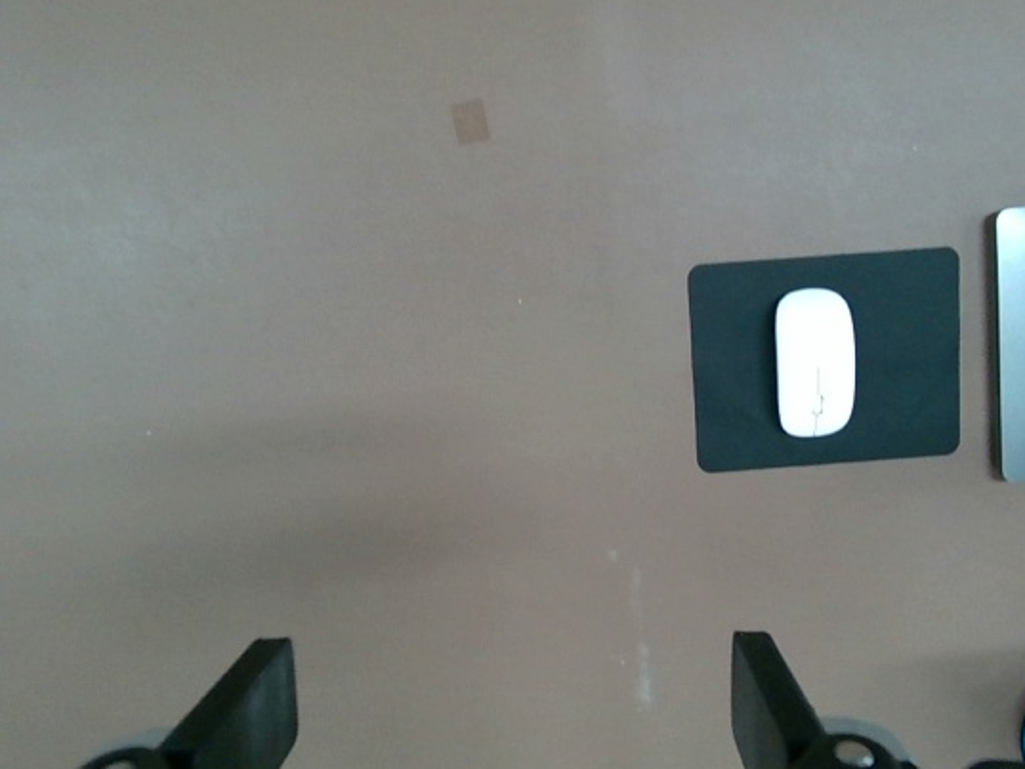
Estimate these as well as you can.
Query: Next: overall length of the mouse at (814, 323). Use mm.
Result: 114
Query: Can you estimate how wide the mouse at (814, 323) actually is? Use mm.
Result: 59
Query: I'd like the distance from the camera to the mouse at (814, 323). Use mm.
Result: 562
